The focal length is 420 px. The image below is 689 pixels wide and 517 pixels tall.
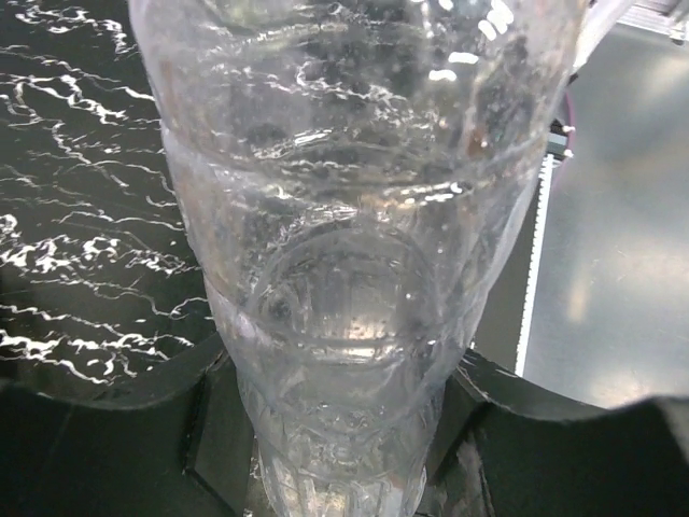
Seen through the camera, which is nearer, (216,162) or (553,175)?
(216,162)

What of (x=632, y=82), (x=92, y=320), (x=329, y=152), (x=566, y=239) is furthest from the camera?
(x=632, y=82)

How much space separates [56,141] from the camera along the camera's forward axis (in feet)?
1.83

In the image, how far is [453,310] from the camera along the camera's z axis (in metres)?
0.09

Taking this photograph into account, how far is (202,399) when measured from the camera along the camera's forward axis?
0.260 ft

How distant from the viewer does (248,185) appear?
0.08 m

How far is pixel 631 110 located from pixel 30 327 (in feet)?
2.86

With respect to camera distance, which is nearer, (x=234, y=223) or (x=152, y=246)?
(x=234, y=223)

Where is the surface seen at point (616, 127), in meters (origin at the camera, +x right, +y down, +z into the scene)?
(0.401, -0.200, 0.615)

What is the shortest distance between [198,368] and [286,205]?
3.7cm

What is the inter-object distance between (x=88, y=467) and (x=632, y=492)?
2.19 inches

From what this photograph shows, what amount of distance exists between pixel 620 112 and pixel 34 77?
85.1cm

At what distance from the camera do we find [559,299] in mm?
538

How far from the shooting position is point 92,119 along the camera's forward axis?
571 mm

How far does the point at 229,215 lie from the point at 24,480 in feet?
0.16

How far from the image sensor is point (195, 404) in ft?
0.25

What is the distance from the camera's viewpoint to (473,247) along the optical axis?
0.08 meters

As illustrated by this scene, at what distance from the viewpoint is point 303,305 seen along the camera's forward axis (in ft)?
0.27

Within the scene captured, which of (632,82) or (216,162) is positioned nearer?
(216,162)

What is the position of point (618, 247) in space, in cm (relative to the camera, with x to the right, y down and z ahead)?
(36.9, -2.1, 56.3)

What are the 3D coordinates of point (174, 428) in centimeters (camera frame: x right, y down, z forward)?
(-2.7, 2.7, 6.7)

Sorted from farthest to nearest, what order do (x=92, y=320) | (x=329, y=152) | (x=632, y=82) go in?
(x=632, y=82) → (x=92, y=320) → (x=329, y=152)

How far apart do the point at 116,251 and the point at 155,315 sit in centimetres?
9.8
